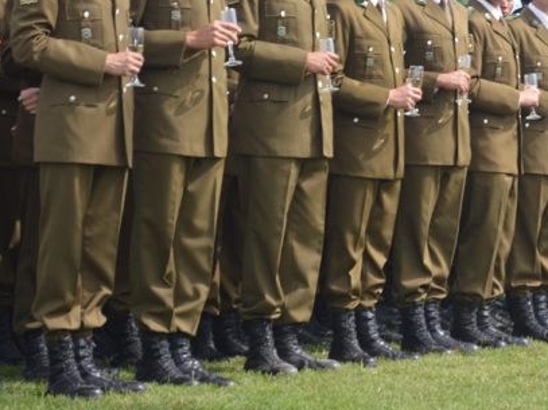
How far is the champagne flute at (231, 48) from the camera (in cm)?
800.0
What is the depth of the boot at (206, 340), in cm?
927.0
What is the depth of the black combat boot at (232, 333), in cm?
942.0
